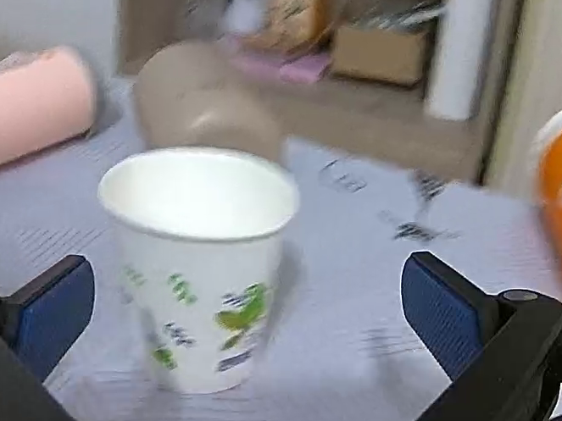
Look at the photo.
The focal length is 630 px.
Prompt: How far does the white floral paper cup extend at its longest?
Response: 9.4 cm

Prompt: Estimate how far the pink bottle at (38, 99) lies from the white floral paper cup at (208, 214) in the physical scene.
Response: 17.9 cm

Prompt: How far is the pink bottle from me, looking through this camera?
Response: 38.0 cm

